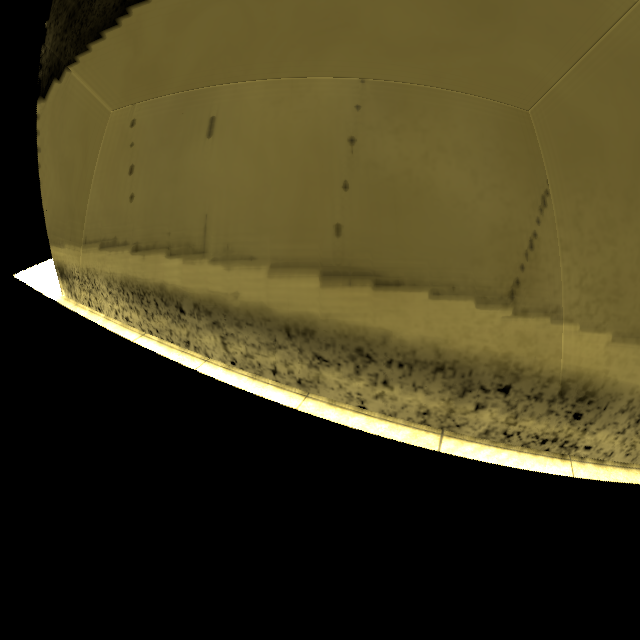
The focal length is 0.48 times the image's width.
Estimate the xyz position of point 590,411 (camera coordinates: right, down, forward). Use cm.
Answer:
(84.2, 28.5, 67.1)

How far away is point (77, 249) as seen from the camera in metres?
1.57

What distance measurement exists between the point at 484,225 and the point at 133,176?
1.33 m

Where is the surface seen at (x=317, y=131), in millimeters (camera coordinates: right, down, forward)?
(-7, -497, 711)

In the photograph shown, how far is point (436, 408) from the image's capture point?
91.6cm

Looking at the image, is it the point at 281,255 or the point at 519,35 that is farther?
the point at 281,255

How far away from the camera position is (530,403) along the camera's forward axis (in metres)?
0.76

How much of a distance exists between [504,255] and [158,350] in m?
1.45

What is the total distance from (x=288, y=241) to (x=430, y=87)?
1.916ft

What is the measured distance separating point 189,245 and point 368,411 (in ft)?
2.94

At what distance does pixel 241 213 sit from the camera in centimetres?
92.1

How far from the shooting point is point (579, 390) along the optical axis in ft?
2.20

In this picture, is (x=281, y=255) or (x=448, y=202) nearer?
(x=448, y=202)

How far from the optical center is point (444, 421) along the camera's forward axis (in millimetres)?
923

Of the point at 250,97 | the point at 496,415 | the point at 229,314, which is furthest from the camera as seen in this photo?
the point at 229,314

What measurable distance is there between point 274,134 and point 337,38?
33.2cm

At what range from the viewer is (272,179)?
82.7 cm

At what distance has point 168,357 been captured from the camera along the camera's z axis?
1.30m

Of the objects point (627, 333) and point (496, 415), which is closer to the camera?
point (627, 333)

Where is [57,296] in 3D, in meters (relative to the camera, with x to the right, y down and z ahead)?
(-2.299, -0.206, 2.015)

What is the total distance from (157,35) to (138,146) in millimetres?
493

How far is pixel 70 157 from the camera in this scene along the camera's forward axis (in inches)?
49.19

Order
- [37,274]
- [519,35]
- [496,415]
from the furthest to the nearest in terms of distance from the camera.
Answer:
1. [37,274]
2. [496,415]
3. [519,35]
